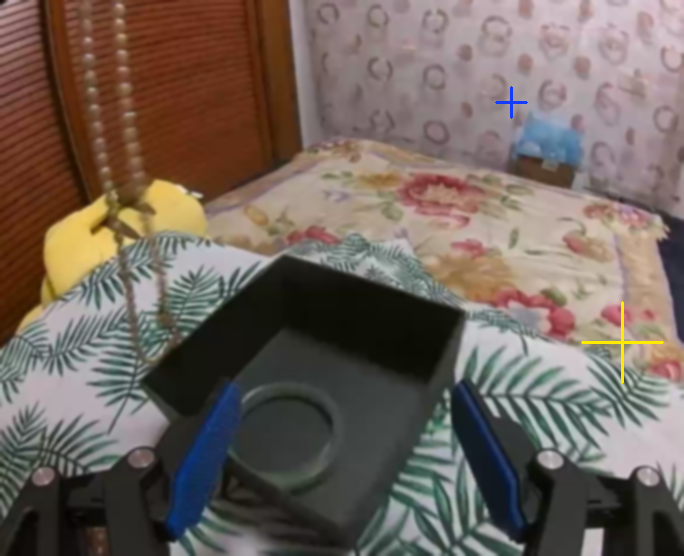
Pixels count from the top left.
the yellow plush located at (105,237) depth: 58.2 cm.
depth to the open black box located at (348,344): 24.1 cm.
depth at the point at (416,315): 20.1 cm.
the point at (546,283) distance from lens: 70.4 cm.
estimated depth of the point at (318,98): 211.8 cm.
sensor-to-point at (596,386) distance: 19.2 cm.
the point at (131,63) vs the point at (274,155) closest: The point at (131,63).
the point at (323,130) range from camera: 224.4 cm.
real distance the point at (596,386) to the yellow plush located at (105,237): 74.2 cm.
